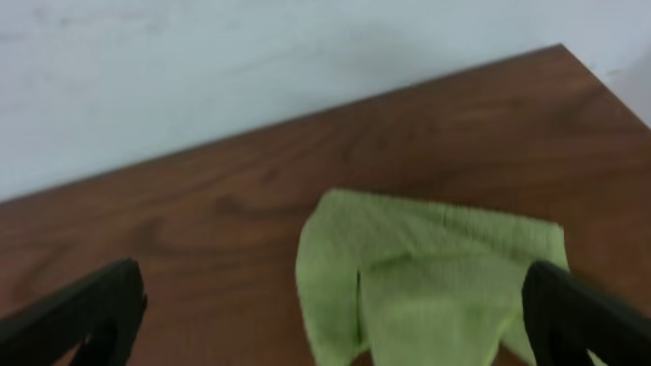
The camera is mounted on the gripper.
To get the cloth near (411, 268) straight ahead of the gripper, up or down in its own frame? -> Down.
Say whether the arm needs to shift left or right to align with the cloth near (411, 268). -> Right.
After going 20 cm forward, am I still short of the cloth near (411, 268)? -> No.
